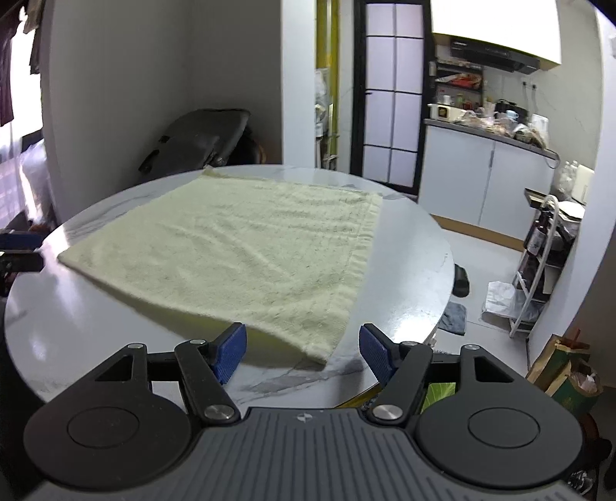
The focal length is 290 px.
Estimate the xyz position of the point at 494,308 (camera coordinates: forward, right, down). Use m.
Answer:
(1.122, 0.891, 0.223)

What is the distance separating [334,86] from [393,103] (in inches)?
22.32

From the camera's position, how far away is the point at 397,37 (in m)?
1.83

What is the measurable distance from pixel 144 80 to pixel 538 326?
1907 mm

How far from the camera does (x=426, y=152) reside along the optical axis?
5.855ft

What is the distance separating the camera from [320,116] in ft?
7.22

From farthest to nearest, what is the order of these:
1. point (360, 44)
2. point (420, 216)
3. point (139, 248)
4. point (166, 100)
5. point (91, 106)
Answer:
point (360, 44) → point (166, 100) → point (91, 106) → point (420, 216) → point (139, 248)

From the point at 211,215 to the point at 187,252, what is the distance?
9.2cm

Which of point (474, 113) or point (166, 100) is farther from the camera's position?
point (474, 113)

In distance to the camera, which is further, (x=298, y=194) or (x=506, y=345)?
(x=506, y=345)

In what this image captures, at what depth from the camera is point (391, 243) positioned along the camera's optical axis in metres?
0.29

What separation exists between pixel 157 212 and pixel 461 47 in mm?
2198

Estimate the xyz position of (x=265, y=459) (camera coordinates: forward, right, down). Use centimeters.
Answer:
(4.1, -0.7, 3.4)

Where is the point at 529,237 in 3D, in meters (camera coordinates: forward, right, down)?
(0.969, 0.985, -0.105)

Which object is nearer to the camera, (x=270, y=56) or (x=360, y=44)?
(x=270, y=56)

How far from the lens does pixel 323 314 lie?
197mm

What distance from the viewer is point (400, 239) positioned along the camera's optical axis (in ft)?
0.98

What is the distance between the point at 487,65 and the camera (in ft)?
4.94

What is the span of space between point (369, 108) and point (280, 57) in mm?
1817

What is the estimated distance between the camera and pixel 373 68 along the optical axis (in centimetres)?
208.5

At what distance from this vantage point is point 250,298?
0.691 ft

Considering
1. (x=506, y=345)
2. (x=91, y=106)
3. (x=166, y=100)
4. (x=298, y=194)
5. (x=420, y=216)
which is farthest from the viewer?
(x=506, y=345)

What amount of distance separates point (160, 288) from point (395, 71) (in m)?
2.62
